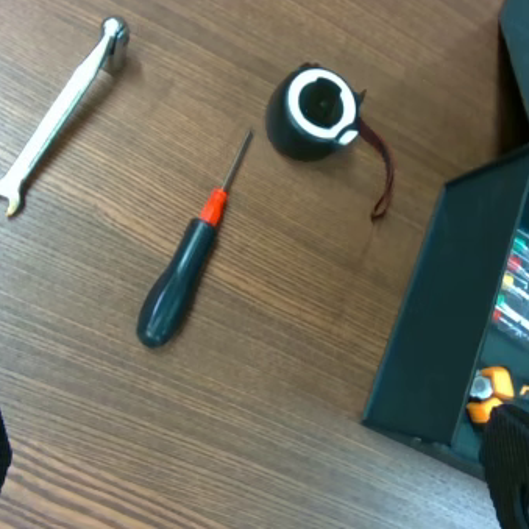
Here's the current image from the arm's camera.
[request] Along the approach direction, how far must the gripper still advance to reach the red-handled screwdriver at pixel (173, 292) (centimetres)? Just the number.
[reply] 17.1
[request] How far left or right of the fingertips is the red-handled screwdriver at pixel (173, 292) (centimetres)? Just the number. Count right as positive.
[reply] -4.1
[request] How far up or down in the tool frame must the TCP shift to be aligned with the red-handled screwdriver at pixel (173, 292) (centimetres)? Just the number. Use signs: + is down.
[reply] 7.3
